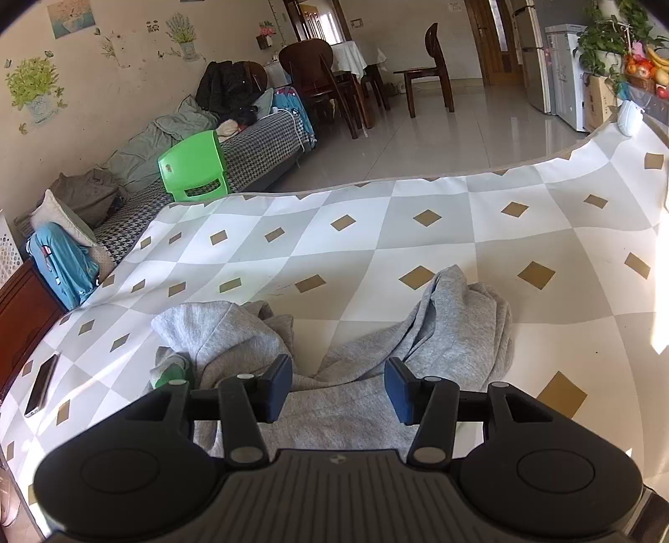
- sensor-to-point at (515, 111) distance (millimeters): 1978
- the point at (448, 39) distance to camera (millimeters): 3015
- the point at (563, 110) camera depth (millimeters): 1519
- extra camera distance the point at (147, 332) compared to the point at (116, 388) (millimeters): 96
